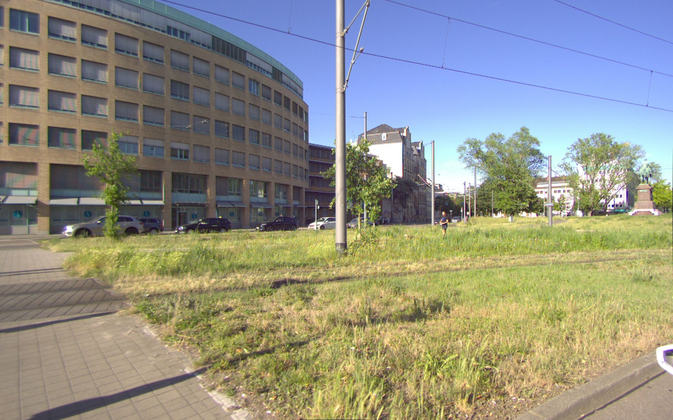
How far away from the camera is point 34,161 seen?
111 ft

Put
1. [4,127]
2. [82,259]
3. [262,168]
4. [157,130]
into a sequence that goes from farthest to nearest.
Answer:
[262,168]
[157,130]
[4,127]
[82,259]

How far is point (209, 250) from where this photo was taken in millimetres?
10235

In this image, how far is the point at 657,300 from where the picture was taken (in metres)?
5.26

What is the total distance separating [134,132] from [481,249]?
39.1 meters

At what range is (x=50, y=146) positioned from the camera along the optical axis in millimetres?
34054

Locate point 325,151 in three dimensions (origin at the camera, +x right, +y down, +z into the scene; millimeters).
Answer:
(-3088, -13054, 76598)

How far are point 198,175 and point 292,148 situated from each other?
19864 millimetres

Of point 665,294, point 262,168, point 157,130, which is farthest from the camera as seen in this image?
point 262,168

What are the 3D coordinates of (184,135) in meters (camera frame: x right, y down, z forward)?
(-18.76, -8.92, 41.84)

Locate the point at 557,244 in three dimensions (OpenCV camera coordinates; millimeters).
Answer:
(8856, 1234, 13984)

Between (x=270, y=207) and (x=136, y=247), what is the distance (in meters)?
42.8

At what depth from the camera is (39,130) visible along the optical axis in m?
33.6

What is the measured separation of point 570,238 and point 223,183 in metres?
40.9

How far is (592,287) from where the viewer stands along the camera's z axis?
6023 millimetres

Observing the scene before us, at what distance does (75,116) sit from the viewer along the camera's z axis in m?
35.2

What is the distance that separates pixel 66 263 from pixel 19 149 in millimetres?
34053

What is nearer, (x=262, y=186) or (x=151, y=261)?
(x=151, y=261)

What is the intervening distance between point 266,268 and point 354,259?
9.05 ft

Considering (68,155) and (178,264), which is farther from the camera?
(68,155)

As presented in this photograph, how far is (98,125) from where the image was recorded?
1427 inches

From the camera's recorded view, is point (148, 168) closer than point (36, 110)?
No

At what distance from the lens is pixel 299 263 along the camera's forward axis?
32.0 ft
